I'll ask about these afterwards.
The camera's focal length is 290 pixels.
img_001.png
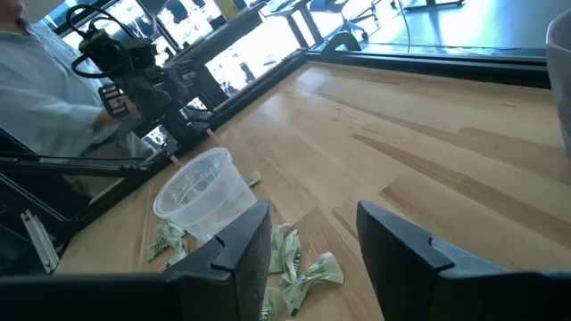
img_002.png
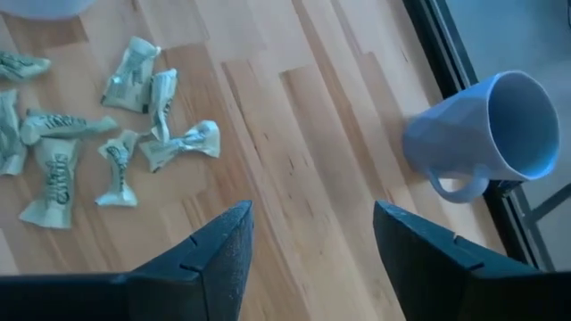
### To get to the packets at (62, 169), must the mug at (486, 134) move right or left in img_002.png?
Left

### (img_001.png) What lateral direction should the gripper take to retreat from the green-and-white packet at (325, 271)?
Left

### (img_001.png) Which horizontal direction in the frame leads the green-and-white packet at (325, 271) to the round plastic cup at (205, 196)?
Left

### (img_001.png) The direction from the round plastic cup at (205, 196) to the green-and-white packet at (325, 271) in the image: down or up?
Down

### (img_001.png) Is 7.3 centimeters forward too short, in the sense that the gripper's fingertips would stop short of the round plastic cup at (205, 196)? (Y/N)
Y

